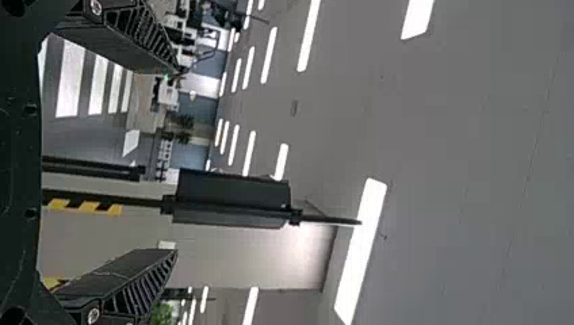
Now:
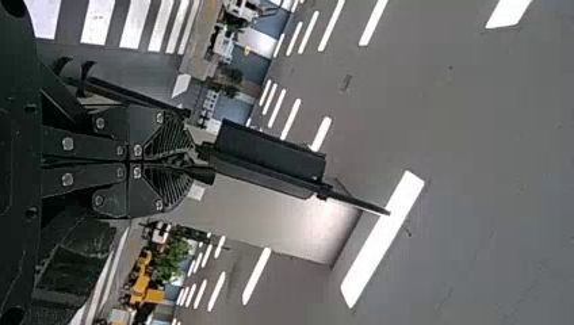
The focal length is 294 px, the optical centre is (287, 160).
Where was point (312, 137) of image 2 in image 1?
[273, 166]
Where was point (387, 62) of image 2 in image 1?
[327, 82]
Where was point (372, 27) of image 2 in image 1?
[307, 53]
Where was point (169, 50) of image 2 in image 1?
[112, 110]
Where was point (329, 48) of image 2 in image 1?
[271, 78]
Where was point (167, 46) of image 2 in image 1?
[108, 107]
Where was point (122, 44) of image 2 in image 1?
[59, 113]
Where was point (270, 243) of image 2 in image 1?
[255, 281]
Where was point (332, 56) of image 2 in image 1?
[275, 85]
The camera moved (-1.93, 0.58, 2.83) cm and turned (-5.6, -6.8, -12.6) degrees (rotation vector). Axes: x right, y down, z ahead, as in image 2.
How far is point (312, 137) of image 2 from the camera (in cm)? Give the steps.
In image 1: (273, 166)
Lens distortion: small
Corrected for the turn = (273, 166) rotated by (5.6, 6.8, 12.6) degrees = (310, 138)
Shift in x = 310 - 312 = -2 px, too small to triangulate
Depth: about 484.0 cm
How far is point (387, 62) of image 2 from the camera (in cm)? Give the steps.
In image 1: (327, 82)
Lens distortion: small
Corrected for the turn = (327, 82) rotated by (5.6, 6.8, 12.6) degrees = (385, 63)
Shift in x = 385 - 387 = -2 px, too small to triangulate
Depth: about 327.6 cm
